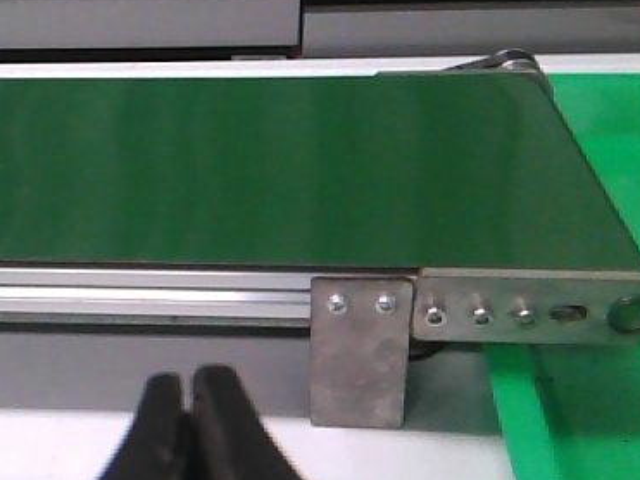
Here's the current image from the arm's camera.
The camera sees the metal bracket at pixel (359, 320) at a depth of 288 mm.
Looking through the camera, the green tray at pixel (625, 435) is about 301 mm away.
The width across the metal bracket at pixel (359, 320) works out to 33 mm.
